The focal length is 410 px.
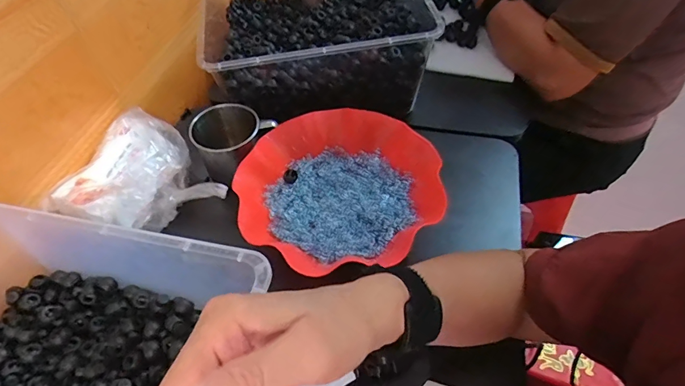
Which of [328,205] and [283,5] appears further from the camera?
[283,5]

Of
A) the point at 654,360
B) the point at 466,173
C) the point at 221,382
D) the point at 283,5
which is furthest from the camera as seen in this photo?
the point at 283,5

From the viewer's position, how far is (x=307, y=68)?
1.882ft

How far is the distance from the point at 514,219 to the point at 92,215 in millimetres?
476

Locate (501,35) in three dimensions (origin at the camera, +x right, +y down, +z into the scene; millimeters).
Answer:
(242, -239, 627)

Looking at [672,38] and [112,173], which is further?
[672,38]

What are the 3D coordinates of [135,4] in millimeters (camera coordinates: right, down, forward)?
(-266, -243, 530)

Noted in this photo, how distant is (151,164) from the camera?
0.468 m

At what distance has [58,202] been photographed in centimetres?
43.2

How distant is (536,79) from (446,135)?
0.589 ft

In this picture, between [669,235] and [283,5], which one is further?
[283,5]

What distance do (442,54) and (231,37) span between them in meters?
0.330

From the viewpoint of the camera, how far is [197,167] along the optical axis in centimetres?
57.1

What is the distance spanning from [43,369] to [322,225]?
286mm

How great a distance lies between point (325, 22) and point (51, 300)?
1.663ft

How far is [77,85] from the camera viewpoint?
46.5 centimetres

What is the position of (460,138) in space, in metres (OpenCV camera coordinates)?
(0.163, -0.075, 0.570)

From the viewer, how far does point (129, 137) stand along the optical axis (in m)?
0.492

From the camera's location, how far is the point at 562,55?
568 mm

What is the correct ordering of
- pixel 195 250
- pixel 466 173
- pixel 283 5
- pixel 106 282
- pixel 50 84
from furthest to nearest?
pixel 283 5 → pixel 466 173 → pixel 50 84 → pixel 106 282 → pixel 195 250

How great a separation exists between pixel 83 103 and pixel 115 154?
70mm

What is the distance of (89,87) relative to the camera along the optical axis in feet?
1.571

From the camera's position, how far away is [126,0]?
0.516m
